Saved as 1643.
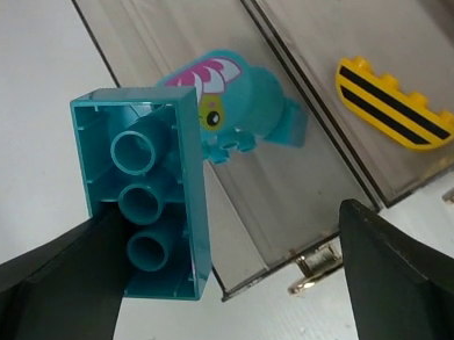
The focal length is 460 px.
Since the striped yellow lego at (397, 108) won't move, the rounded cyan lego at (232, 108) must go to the right in the image to meet it.
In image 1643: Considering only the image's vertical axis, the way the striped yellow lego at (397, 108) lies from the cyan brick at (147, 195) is up.
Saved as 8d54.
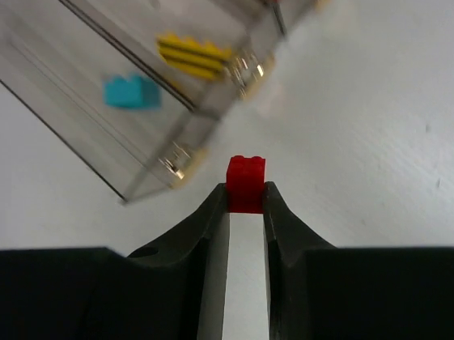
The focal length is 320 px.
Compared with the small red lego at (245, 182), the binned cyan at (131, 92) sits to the left in the photo.
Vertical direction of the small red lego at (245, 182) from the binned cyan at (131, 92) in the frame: down
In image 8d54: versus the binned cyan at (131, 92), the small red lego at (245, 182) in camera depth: closer
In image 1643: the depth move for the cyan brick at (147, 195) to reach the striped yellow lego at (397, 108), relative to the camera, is farther
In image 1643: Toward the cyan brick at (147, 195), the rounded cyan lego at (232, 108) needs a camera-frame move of 23 millimetres left, 32 millimetres down and 64 millimetres back.
